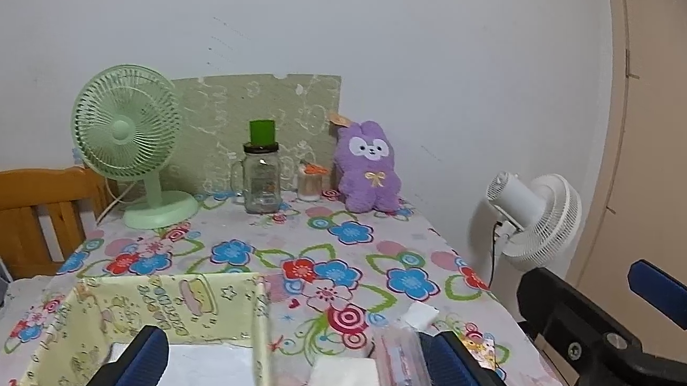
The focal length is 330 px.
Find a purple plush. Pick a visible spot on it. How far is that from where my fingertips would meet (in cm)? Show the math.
Where the fingertips would meet: pixel (295, 322), depth ≈ 13.1 cm
Purple plush: pixel (370, 184), depth ≈ 66.2 cm
Forward = object depth − fingertip depth = 66.2 − 13.1 = 53.1 cm
Right of the fingertips ≈ 15.6 cm
Down from the fingertips ≈ -14.6 cm
Distance = √(forward² + right² + down²) = √(53.1² + 15.6² + (-14.6)²) = 57.2 cm
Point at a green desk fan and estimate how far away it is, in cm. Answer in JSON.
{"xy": [127, 122], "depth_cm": 46.9}
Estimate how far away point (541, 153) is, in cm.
81.3
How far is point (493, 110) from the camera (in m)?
0.744
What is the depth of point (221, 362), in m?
0.313
